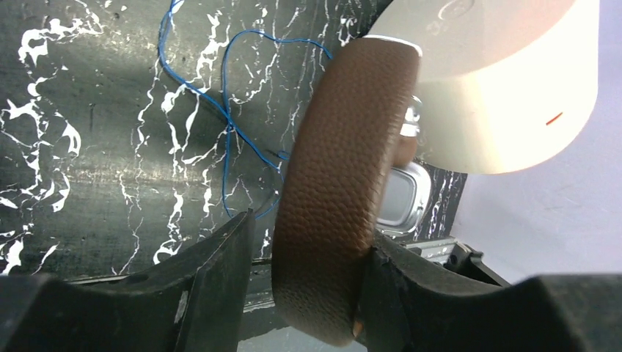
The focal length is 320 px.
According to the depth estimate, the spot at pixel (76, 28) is 25.4 centimeters from the camera.
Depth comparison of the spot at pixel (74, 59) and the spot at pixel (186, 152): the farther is the spot at pixel (186, 152).
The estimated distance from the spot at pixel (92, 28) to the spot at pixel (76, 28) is 1.1 centimeters.
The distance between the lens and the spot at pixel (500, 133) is 35.3 centimeters.
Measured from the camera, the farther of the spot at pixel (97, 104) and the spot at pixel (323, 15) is the spot at pixel (323, 15).
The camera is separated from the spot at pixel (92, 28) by 26.0 centimeters.
